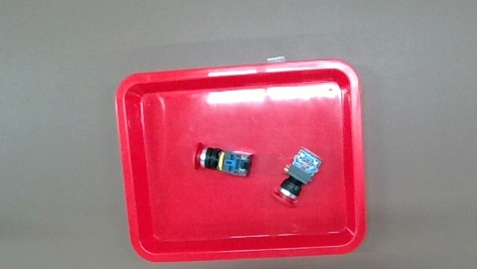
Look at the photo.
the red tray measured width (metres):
0.328
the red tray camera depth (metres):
0.546
